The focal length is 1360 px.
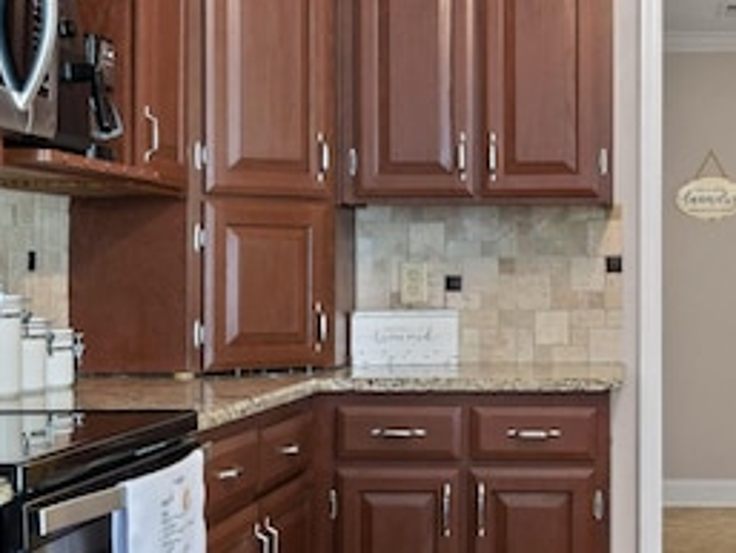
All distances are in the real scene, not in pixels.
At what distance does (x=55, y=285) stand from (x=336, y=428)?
77cm

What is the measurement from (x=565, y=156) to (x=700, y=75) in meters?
3.70

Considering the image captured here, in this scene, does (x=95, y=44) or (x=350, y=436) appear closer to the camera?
(x=95, y=44)

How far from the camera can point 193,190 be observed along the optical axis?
3.45 meters

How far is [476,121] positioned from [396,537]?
1122 mm

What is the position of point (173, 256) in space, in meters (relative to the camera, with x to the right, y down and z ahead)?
(-0.47, -0.05, 3.42)

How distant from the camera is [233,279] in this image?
352 centimetres

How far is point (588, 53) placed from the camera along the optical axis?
3607 mm

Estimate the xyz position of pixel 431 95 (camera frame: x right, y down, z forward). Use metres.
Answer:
(0.17, -0.49, 3.67)

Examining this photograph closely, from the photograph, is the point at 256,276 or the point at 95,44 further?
the point at 256,276

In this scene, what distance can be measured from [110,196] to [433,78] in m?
0.91

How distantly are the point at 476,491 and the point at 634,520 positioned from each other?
27.6 inches

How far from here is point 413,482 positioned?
340 cm

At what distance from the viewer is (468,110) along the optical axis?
3.66 meters

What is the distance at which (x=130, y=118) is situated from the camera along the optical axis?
10.4 ft

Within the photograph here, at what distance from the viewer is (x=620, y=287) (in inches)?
153

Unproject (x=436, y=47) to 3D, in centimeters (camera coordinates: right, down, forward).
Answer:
(19, -62, 367)

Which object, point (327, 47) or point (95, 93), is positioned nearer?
point (95, 93)

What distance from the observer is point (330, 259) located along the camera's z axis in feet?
12.2

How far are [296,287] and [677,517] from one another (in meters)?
3.58

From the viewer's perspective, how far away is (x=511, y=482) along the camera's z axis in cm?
337
